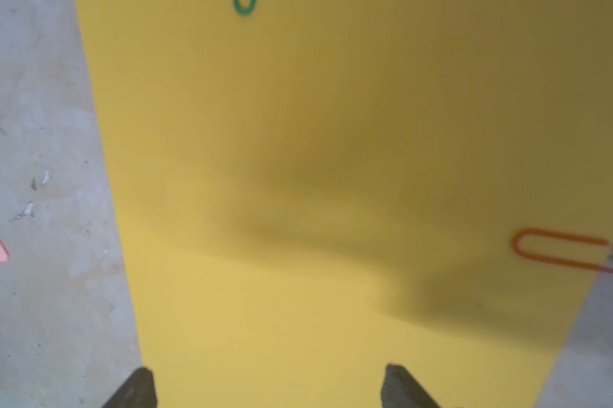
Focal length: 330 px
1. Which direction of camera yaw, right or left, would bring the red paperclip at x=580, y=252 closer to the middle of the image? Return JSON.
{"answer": "right"}
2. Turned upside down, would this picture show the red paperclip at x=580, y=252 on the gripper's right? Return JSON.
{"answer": "no"}
